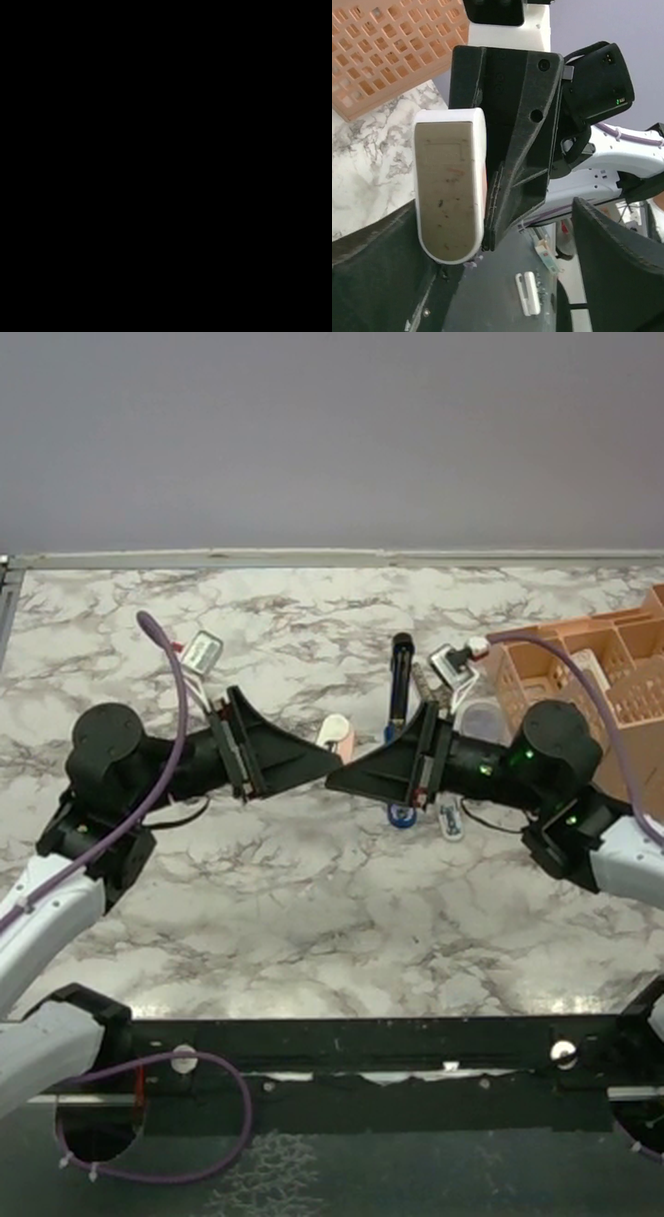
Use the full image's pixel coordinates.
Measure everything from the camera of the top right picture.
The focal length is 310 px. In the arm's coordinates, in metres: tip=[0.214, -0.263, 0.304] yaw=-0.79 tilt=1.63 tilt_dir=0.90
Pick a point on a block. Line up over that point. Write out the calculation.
Block: at (447, 183)
Going straight down, the gripper lands at: (486, 208)
Gap right in the picture ≈ -0.031 m
Gap up in the picture ≈ -0.010 m (measured parallel to the ground, though from here the point appears above the landing spot)
Picture right, in the arm's axes = (cos(yaw), sin(yaw)) = (cos(-0.79), sin(-0.79)) = (0.704, -0.710)
Picture up, in the arm's axes = (-sin(yaw), cos(yaw)) = (0.710, 0.704)
Move = gap right * picture right + gap up * picture up = -0.031 * (0.704, -0.710) + (-0.010) * (0.710, 0.704) = (-0.029, 0.015) m
New position = tip + move = (0.214, -0.263) + (-0.029, 0.015) = (0.185, -0.248) m
Distance to move = sqrt((-0.029)^2 + 0.015^2) = 0.033 m
Lined up already (within 0.02 m)? 0.033 >= 0.02, so no
